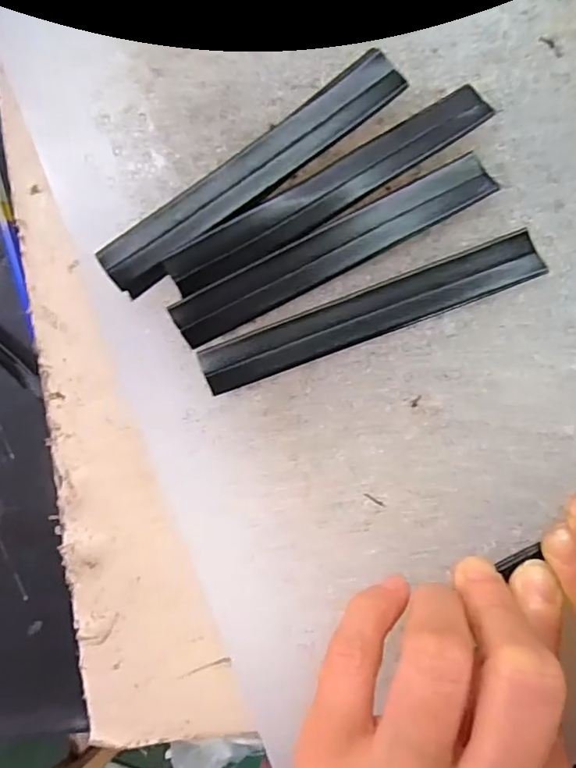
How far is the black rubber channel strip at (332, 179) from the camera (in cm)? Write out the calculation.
Endpoints: (176, 281), (486, 102)
Actual span ≈ 11.9 cm
Span in the image = √((486 - 176)² + (281 - 102)²) = 358 px
Focal length ≈ 540 px
Distance = focal length · actual span / span in the image = 540 · 11.9 / 358 = 17.9 cm
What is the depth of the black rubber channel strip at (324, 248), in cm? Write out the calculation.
Endpoints: (180, 330), (485, 171)
Actual span ≈ 11.6 cm
Span in the image = √((485 - 180)² + (330 - 171)²) = 344 px
Distance = focal length · actual span / span in the image = 540 · 11.6 / 344 = 18.2 cm
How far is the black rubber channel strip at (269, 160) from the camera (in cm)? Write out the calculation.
Endpoints: (110, 279), (394, 66)
Actual span ≈ 12.0 cm
Span in the image = √((394 - 110)² + (279 - 66)²) = 355 px
Distance = focal length · actual span / span in the image = 540 · 12.0 / 355 = 18.3 cm
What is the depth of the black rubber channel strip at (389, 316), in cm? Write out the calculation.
Endpoints: (204, 376), (536, 250)
Actual span ≈ 11.8 cm
Span in the image = √((536 - 204)² + (376 - 250)²) = 355 px
Distance = focal length · actual span / span in the image = 540 · 11.8 / 355 = 17.9 cm
